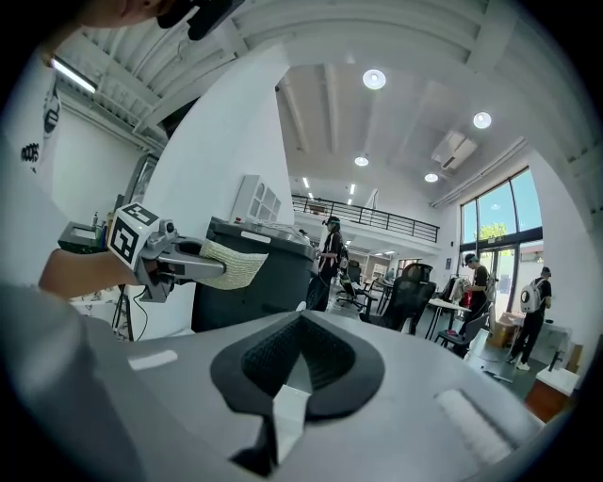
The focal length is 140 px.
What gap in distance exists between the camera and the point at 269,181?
2.551 metres

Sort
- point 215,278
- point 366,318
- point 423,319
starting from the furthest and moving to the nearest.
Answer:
point 423,319
point 366,318
point 215,278

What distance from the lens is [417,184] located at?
4.969m

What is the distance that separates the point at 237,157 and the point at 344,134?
5.078m

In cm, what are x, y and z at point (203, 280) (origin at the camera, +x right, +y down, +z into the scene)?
(-16.2, 6.3, 20.5)

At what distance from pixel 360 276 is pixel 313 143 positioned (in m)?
5.793

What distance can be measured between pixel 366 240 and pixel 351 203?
1.767 m

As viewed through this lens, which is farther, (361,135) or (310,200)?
(310,200)

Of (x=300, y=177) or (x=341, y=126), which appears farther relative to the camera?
(x=300, y=177)

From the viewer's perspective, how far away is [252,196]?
1.848m

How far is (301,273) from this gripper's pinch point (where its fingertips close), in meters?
0.539

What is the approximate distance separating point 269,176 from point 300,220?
359.2cm

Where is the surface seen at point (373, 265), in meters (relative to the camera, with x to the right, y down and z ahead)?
(3.453, 1.100, 6.332)

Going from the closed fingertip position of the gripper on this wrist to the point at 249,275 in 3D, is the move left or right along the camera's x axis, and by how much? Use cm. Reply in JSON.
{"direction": "left", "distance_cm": 8.7}

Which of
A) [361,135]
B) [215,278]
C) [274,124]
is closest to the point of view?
[215,278]

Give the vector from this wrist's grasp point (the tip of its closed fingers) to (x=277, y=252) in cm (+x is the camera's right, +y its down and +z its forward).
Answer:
(-9.8, -0.7, 50.2)

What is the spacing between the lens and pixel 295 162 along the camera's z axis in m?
6.046

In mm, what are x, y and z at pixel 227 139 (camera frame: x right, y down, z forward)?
(-337, -467, 520)

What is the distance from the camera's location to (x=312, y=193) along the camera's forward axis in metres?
6.420

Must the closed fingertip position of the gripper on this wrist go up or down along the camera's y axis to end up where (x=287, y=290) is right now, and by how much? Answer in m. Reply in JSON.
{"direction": "down", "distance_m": 0.161}

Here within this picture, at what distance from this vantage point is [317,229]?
20.248 feet

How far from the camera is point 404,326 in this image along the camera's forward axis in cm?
102.4

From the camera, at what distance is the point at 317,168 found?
5874 mm

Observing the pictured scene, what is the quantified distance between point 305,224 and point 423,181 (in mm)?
5715

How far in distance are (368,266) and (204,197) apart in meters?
7.022

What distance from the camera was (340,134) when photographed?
187.64 inches
